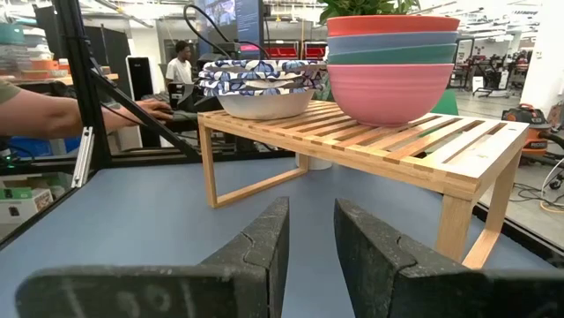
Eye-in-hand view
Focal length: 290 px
**From end to end, how long is the pink bowl at (384,94) in centimeters? A rough figure will do.**
12

**Guess how far the shallow white dish at (261,106) is from the lens. [centimeters] A rough figure will do.**
39

**Checking: how far is the pink bowl at (384,94) from the shallow white dish at (261,106) in centimeters? A rough figure will do.**
16

